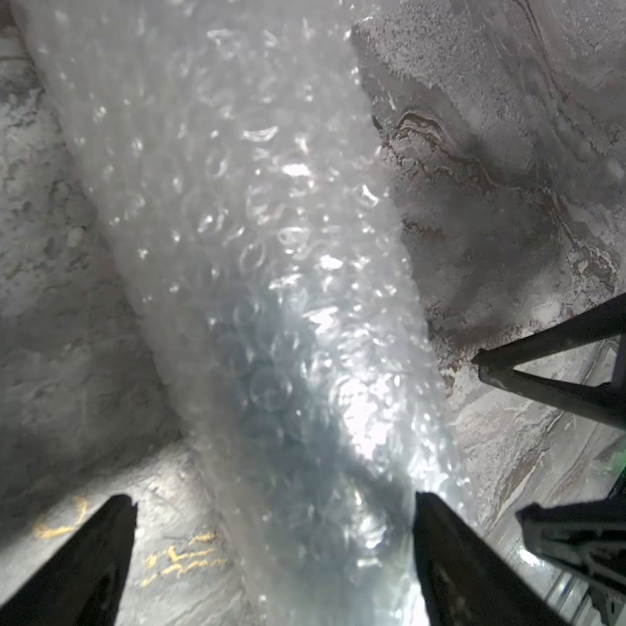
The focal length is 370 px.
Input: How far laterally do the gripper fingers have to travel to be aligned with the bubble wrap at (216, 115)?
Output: Left: 14mm.
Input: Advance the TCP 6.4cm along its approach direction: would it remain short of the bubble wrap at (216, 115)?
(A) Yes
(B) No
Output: (B) No
